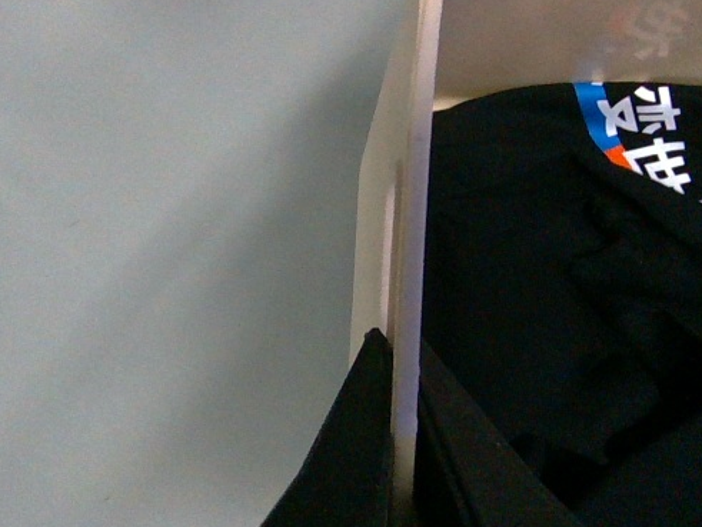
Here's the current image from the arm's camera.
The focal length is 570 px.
How far apart are pixel column 23, row 186 and pixel column 153, row 106 in real space, point to point? Report lengths in centimetres.
8.3 centimetres
What's the z-distance of pixel column 13, row 143 from the camera? Report lengths in centimetres.
30.5 centimetres
what depth is pixel column 526, row 512 at
Report lengths in centimetres.
6.3 centimetres
Where along the depth axis is pixel column 93, row 379, counting from the camera? Report lengths in centimetres.
28.3 centimetres
How far back from the lens is pixel column 23, row 186? Report lengths in centimetres.
30.1 centimetres
Depth of pixel column 17, row 14 from the viewer? Report lengths in centimetres.
32.0 centimetres
